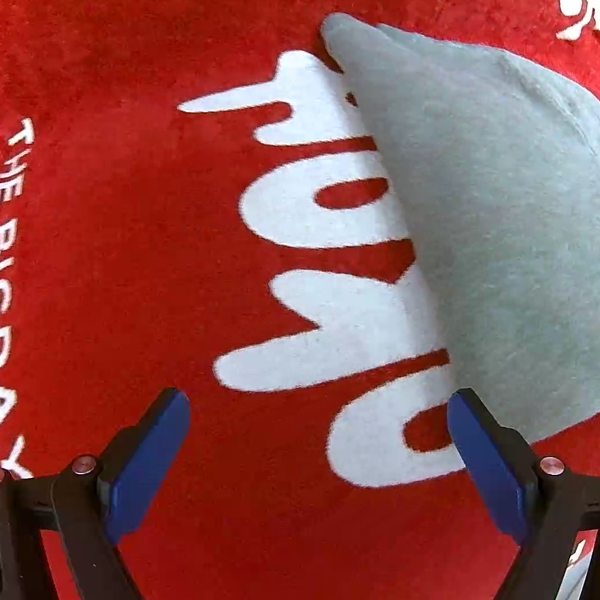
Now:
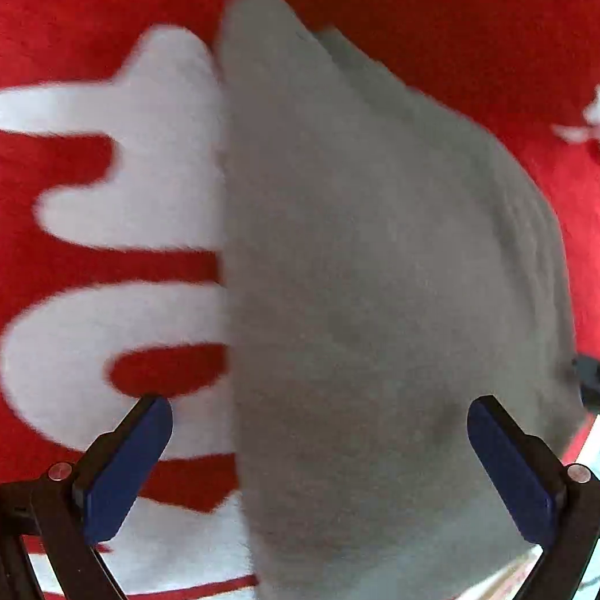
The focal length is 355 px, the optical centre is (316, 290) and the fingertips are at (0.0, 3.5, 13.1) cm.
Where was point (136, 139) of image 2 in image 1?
[295, 100]
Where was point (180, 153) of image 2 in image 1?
[324, 101]
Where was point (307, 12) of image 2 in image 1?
[364, 17]
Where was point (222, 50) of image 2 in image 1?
[328, 52]
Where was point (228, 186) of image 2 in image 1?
[361, 111]
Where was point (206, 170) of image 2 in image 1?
[344, 105]
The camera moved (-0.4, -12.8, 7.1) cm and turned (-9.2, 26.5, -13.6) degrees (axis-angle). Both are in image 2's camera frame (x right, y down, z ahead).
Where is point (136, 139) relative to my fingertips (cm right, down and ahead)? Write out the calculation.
Match in image 1: (295, 100)
Lens distortion: too large to triangulate
Estimated depth ~ 11.7 cm
Right of the camera ~ -7.0 cm
Down from the camera ~ -5.9 cm
Offset = (right, down, depth) - fingertips = (-7.0, -5.9, 11.7) - (0.0, 3.5, 13.1) = (-7.0, -9.4, -1.4) cm
Would closing now pinch that exact spot? no
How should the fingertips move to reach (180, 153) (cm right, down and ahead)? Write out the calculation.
Match in image 1: (324, 101)
Lens distortion: too large to triangulate
Estimated depth ~ 12.7 cm
Right of the camera ~ -5.4 cm
Down from the camera ~ -5.5 cm
Offset = (right, down, depth) - fingertips = (-5.4, -5.5, 12.7) - (0.0, 3.5, 13.1) = (-5.4, -9.0, -0.4) cm
Would closing now pinch that exact spot? no
